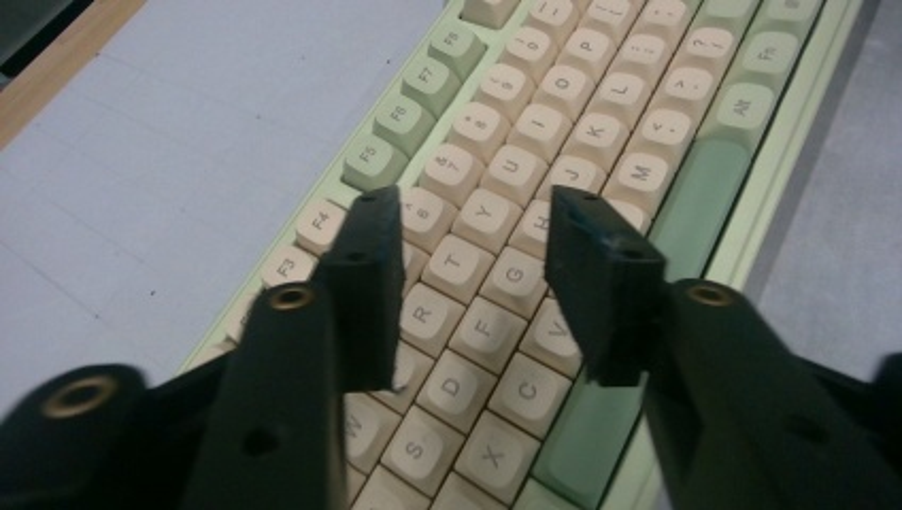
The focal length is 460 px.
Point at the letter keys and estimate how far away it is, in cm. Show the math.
Location: (500, 213)
Endpoints: (475, 244), (498, 196)
Apparent size = √((498 − 475)² + (244 − 196)²) = 53 px
Real size ≈ 1.7 cm
Depth = focal length × real size ÷ apparent size = 460 × 1.7 ÷ 53 = 14.8 cm
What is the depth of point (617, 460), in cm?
12.2
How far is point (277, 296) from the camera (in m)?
0.076
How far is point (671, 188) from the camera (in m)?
0.147
